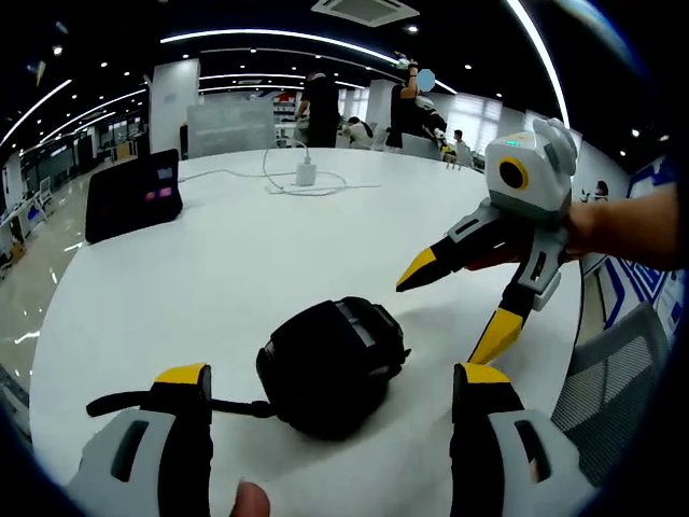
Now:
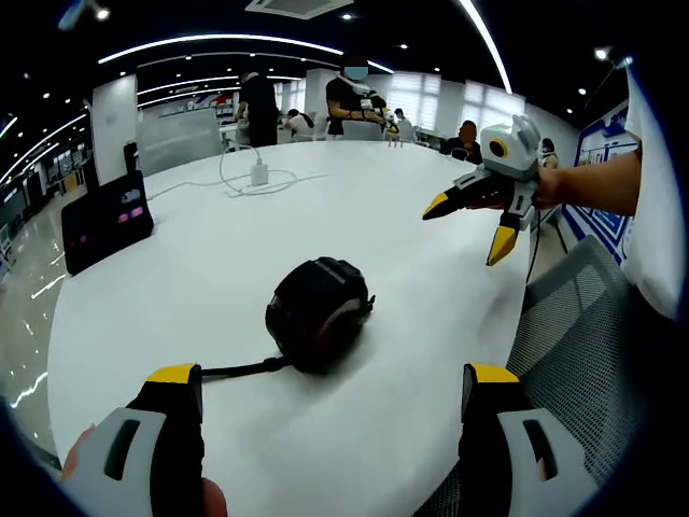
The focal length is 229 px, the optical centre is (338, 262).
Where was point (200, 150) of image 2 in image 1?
[255, 142]
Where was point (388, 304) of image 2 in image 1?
[423, 357]
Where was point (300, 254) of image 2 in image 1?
[333, 272]
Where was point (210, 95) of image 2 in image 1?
[273, 91]
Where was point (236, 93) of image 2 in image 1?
[299, 92]
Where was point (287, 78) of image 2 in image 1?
[352, 85]
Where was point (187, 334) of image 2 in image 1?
[178, 341]
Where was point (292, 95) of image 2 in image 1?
[355, 103]
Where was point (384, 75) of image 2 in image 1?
[447, 95]
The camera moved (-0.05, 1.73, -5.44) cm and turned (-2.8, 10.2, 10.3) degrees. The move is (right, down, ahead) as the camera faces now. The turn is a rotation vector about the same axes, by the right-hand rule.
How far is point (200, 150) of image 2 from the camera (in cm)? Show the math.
Match in image 1: (255, 142)
Lens distortion: too large to triangulate
Depth: about 87.4 cm
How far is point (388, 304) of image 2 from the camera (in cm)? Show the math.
Match in image 1: (423, 357)
Lens distortion: too large to triangulate
Depth: about 25.7 cm
